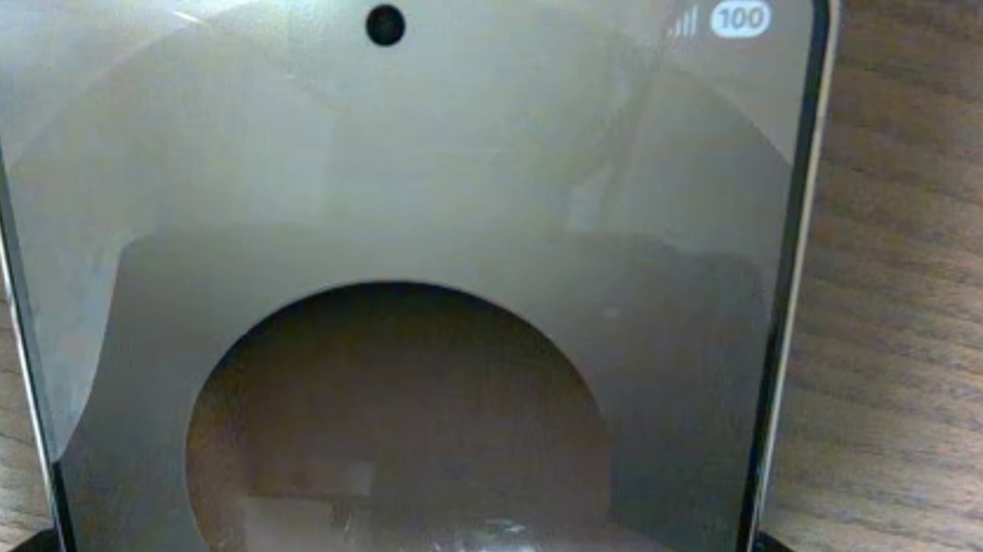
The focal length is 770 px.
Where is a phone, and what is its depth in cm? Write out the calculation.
Location: (401, 192)
Opposite edges: (21, 350), (785, 341)
Size in the image = √((785 − 21)² + (350 − 341)²) = 764 px
Real size ≈ 8.3 cm
Distance from the camera = focal length × real size ÷ size in the image = 770 × 8.3 ÷ 764 = 8.4 cm
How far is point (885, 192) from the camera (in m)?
0.080
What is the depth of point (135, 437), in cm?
8.7
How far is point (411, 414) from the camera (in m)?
0.085
